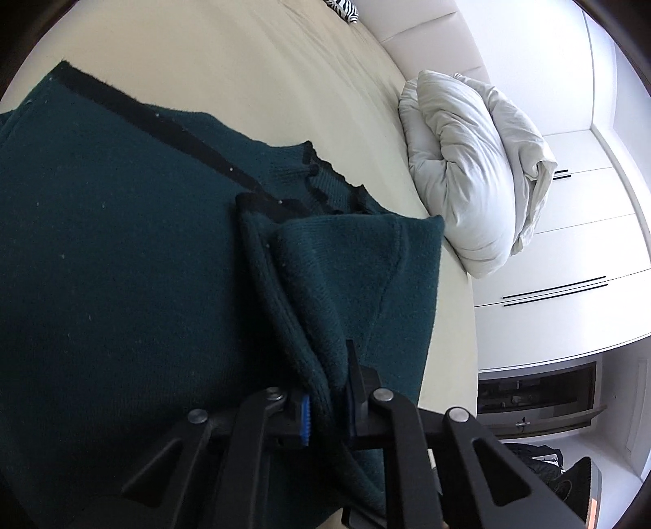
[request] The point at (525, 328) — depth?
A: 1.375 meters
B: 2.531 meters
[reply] A: 1.375 meters
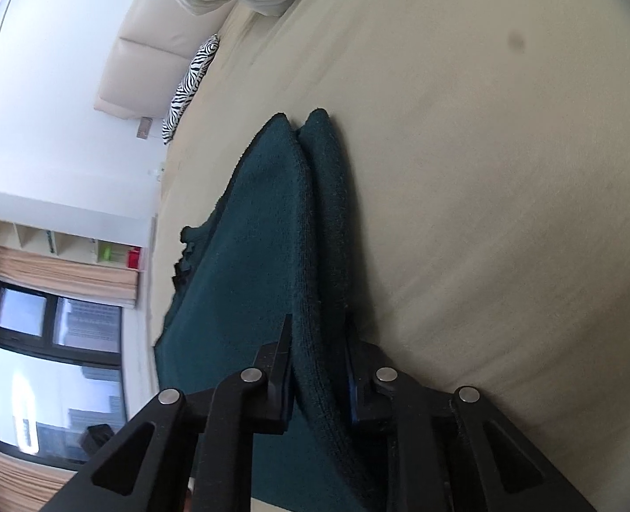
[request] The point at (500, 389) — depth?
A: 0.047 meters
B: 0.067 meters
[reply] B: 0.067 meters
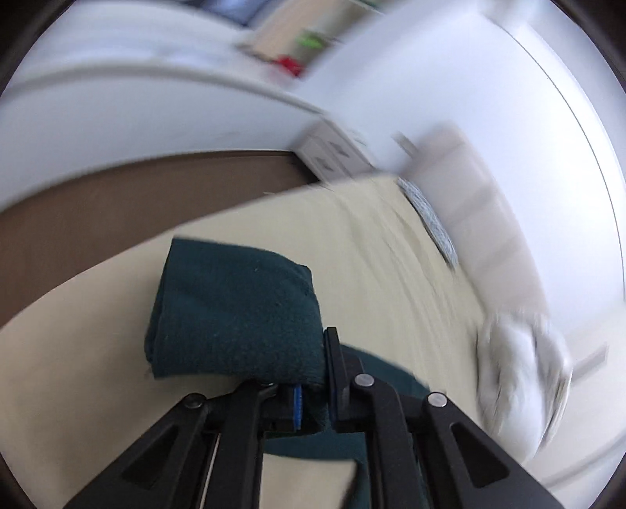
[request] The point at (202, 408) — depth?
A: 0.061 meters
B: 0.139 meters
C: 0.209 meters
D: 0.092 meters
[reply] A: 0.061 meters
